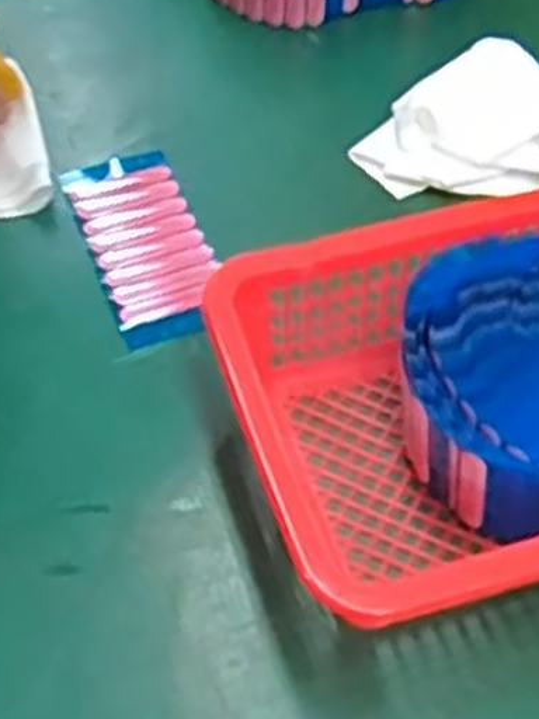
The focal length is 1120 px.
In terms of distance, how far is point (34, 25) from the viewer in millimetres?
631

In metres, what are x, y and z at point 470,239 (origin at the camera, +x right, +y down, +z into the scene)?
(0.080, -0.048, 0.449)

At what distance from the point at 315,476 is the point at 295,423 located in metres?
0.029

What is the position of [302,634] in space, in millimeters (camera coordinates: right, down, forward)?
(12, 99, 408)

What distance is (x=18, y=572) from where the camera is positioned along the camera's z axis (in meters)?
0.420

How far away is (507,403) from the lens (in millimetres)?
410

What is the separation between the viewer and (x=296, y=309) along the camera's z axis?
454 mm

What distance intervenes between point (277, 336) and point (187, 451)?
0.196 ft

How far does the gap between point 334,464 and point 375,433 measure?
0.023 m

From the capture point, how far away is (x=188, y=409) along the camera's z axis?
0.462 meters

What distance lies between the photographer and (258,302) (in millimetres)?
441

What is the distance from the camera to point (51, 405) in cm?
46.7

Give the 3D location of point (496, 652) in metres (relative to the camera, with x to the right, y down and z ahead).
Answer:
(0.081, 0.105, 0.408)

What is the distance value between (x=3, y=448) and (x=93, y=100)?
0.223 m

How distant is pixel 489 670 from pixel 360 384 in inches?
5.13

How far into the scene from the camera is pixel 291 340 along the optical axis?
463 millimetres

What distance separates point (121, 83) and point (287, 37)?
10.2cm

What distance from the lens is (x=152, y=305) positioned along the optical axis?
49.9 centimetres
